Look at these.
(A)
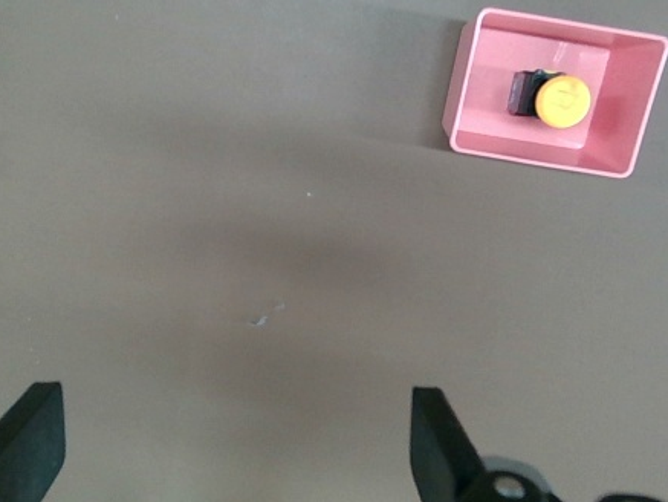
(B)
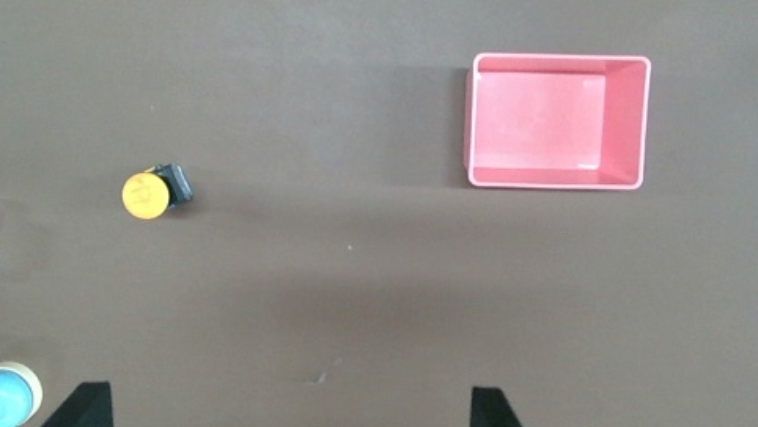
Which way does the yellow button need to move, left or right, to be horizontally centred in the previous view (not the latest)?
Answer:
Left.
